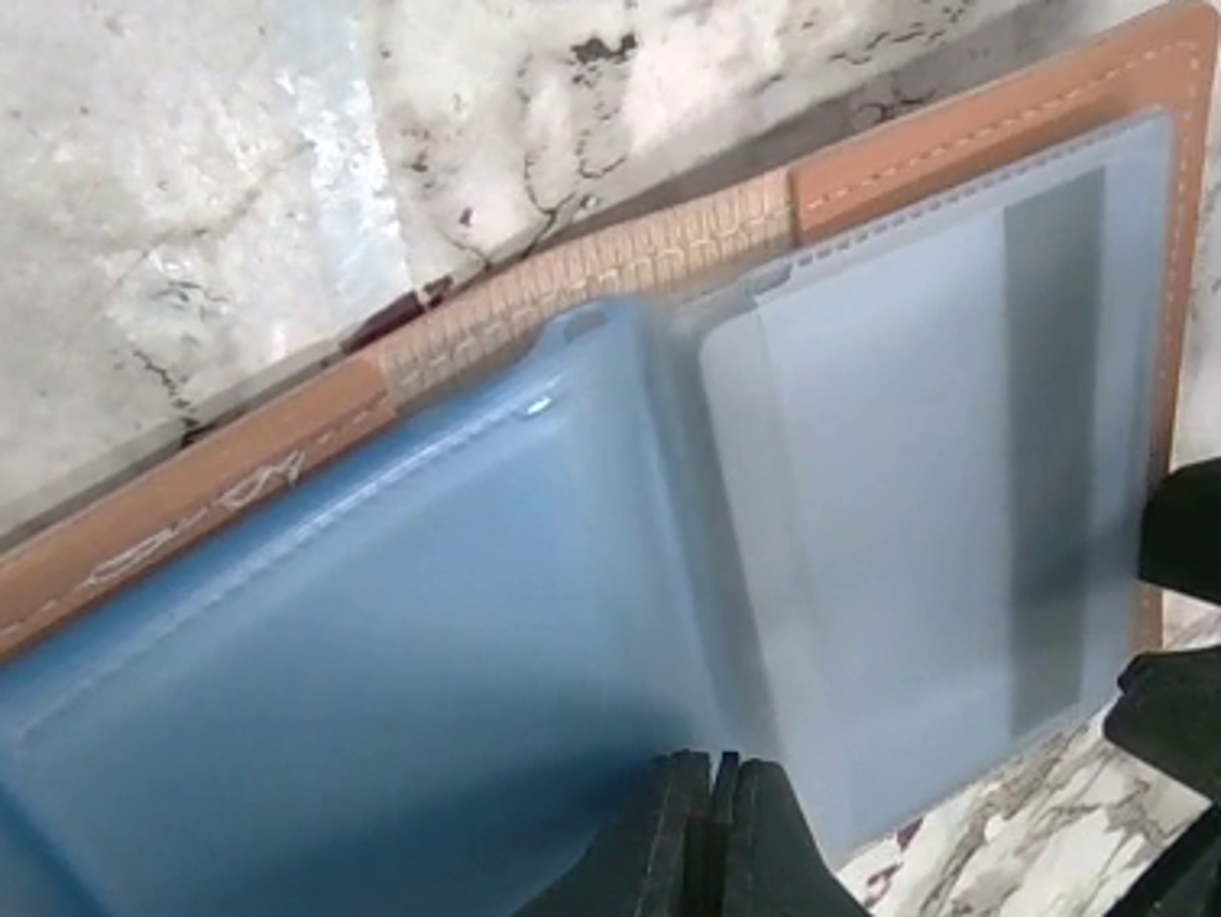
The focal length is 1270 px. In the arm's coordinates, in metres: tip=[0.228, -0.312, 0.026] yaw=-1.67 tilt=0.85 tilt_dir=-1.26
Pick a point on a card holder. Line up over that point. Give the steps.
Card holder: at (804, 516)
Spot straight below the gripper: (644, 741)
Offset right in the picture: about 0.012 m
Offset up in the picture: about 0.032 m
Picture right, in the arm's axes = (cos(yaw), sin(yaw)) = (cos(-1.67), sin(-1.67)) = (-0.099, -0.995)
Picture up, in the arm's axes = (-sin(yaw), cos(yaw)) = (0.995, -0.099)
Move = offset right * picture right + offset up * picture up = 0.012 * (-0.099, -0.995) + 0.032 * (0.995, -0.099) = (0.031, -0.015) m
Goal = tip + move = (0.228, -0.312) + (0.031, -0.015) = (0.259, -0.327) m
Distance to move = sqrt(0.031^2 + (-0.015)^2) = 0.034 m
Already lined up (within 0.02 m)? 0.034 >= 0.02, so no
